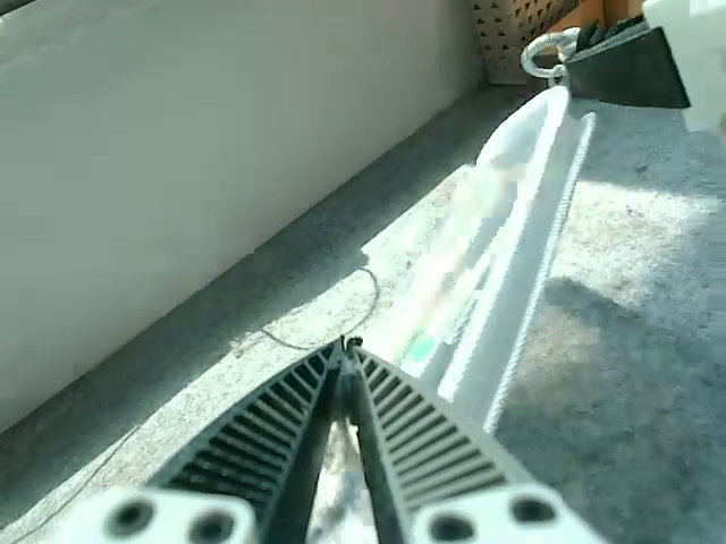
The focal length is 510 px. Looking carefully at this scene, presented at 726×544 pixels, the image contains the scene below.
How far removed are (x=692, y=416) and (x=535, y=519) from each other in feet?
0.728

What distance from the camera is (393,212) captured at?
1.616ft

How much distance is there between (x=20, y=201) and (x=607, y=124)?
506 mm

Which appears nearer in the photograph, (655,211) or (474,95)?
(655,211)

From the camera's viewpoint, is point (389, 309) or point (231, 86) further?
point (231, 86)

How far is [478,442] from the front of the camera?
0.301 feet

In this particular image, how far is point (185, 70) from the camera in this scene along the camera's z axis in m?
0.443

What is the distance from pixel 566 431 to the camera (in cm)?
26.6

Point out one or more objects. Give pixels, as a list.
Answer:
- metal ring (545, 58)

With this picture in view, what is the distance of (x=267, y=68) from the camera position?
485 mm

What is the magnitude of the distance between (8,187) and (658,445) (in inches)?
18.40

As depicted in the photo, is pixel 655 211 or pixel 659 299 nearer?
pixel 659 299

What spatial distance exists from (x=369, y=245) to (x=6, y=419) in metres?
0.358

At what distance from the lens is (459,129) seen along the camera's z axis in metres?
0.576

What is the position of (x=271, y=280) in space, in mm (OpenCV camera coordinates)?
(-86, 8, 481)

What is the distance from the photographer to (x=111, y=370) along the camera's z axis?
18.42 inches

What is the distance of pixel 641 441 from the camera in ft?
0.815

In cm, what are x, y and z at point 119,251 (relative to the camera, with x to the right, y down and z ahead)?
(-21.9, -1.9, 46.3)
